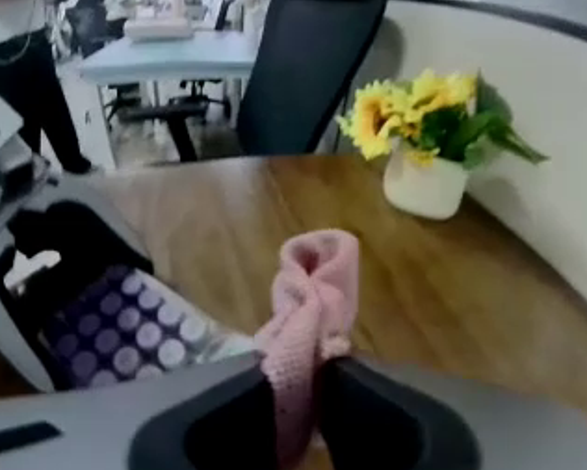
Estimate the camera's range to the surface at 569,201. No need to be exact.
25 cm
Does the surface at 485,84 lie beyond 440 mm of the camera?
No
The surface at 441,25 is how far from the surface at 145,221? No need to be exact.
53 cm
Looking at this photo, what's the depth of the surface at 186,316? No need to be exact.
18 cm
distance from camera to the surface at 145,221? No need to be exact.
29 cm
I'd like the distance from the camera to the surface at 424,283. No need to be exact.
26 cm
